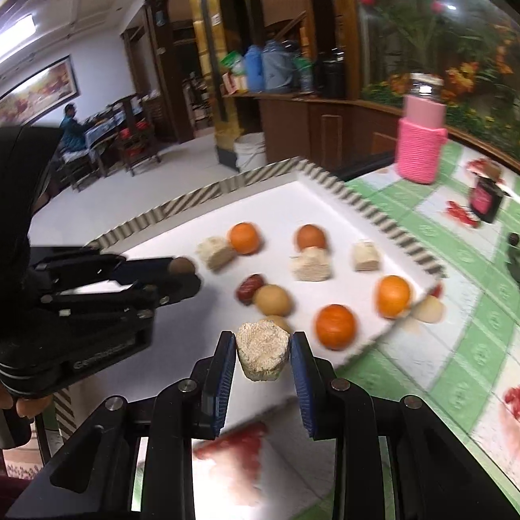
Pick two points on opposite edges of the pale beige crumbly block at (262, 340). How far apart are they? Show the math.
Physical size ~ 3.1 cm
Edges: (260, 319), (268, 381)
Size in the image = sqrt((268 - 260)**2 + (381 - 319)**2) = 63 px
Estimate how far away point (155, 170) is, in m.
2.464
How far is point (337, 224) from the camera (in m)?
0.251
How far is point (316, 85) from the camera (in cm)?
103.6
